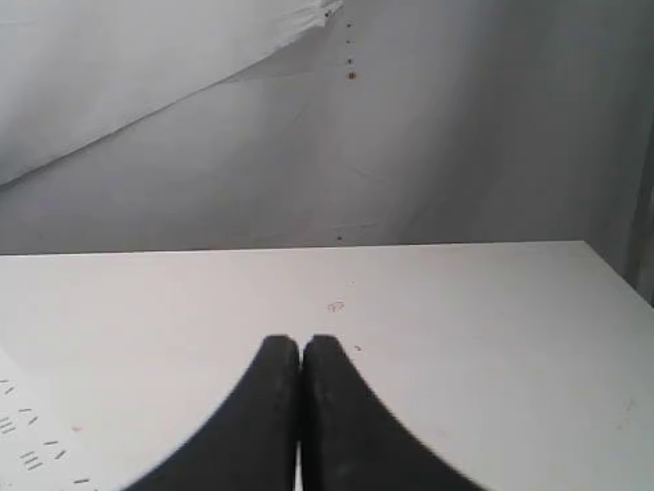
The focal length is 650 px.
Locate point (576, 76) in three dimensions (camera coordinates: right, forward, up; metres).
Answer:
(0.353, 0.949, 0.241)

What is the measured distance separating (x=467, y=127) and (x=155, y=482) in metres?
0.937

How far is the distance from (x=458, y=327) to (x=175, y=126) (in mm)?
528

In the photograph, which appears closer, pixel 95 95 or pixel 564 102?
pixel 95 95

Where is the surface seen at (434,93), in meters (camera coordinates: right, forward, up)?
(0.152, 0.930, 0.215)

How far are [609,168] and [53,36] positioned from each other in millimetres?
816

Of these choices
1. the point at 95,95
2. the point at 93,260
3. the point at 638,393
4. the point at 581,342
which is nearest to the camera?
the point at 638,393

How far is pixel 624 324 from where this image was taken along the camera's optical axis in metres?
0.571

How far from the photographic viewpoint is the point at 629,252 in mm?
1075

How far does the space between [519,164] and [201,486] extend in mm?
984

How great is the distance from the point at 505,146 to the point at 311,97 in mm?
297

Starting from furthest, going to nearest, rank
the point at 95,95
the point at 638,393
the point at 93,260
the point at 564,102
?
1. the point at 564,102
2. the point at 95,95
3. the point at 93,260
4. the point at 638,393

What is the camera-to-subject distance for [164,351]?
0.523 metres

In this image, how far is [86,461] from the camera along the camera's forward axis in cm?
37.0

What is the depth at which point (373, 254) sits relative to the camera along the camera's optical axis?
694mm

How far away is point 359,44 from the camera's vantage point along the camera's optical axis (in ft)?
2.915

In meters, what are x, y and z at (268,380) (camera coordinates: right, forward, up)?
(-0.009, 0.097, -0.020)

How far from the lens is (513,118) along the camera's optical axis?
0.962m

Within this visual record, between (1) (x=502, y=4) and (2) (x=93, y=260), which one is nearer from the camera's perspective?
(2) (x=93, y=260)

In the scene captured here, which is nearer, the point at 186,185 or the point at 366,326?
the point at 366,326

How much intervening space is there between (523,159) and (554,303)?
1.430 feet

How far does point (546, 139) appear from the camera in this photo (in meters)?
0.982

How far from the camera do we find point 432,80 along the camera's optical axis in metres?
0.921
